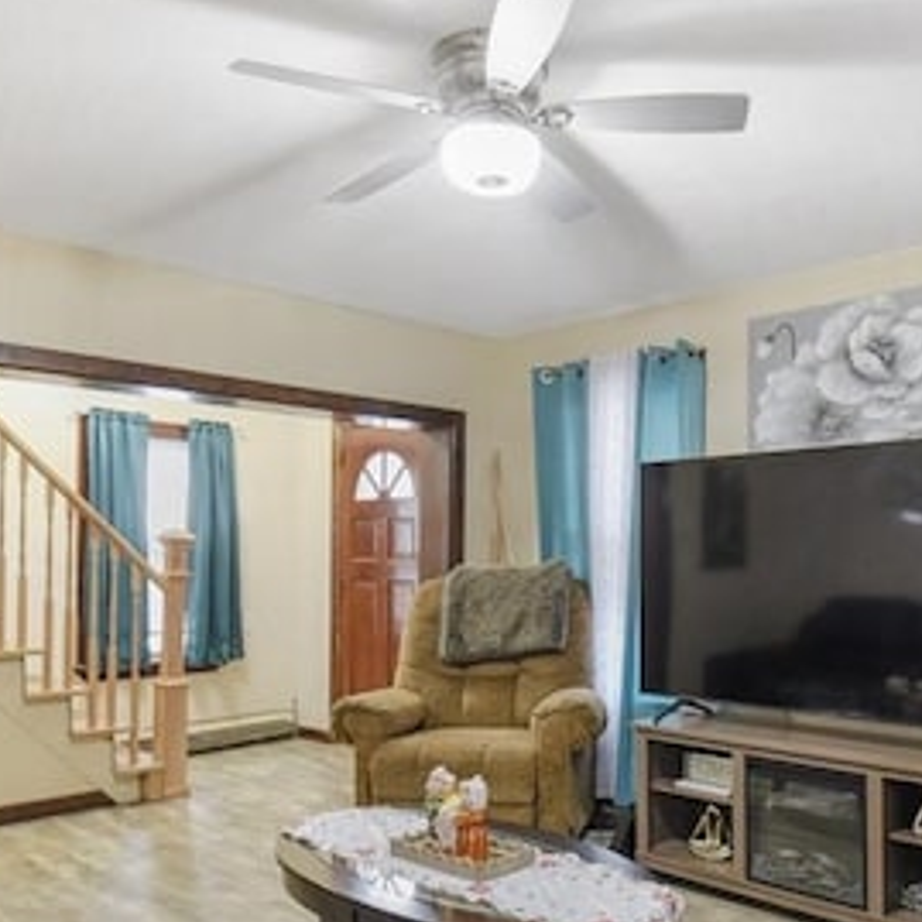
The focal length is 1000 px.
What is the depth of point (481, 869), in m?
2.451
